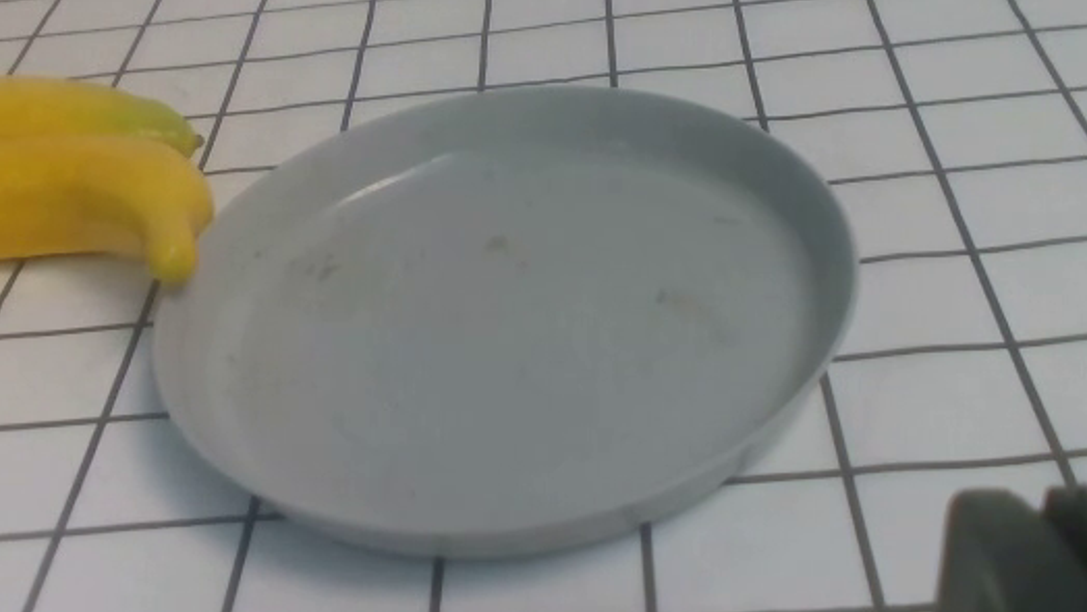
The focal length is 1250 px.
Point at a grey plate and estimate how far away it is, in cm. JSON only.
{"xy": [422, 517], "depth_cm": 30.4}
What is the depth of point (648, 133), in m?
0.405
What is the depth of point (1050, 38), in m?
0.440
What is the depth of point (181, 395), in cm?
33.1
